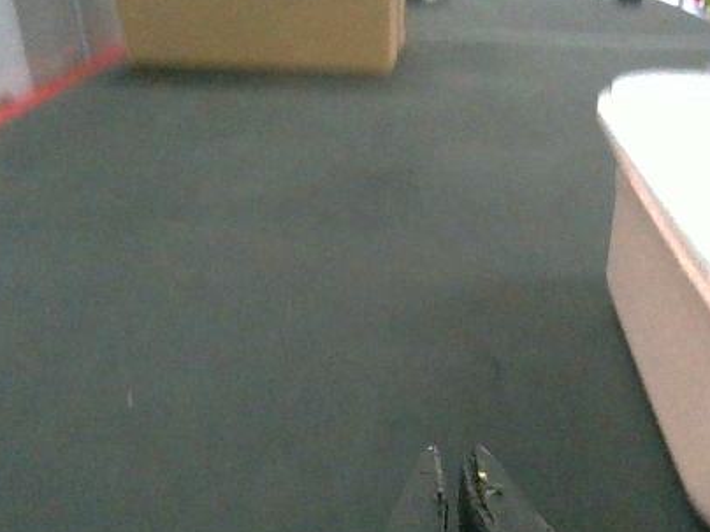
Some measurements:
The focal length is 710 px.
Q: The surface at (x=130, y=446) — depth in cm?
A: Roughly 41.7 cm from the viewpoint.
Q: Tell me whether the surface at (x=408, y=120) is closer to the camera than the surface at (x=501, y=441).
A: No.
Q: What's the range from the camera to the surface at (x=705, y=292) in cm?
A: Around 28.6 cm.
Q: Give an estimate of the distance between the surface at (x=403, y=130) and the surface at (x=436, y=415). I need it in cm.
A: It comes to 57.0 cm.
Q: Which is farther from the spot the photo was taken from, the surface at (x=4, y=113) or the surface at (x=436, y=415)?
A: The more distant is the surface at (x=4, y=113).
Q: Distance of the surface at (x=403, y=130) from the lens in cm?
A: The depth is 93.5 cm.
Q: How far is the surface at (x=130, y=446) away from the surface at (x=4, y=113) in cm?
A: Approximately 76.6 cm.
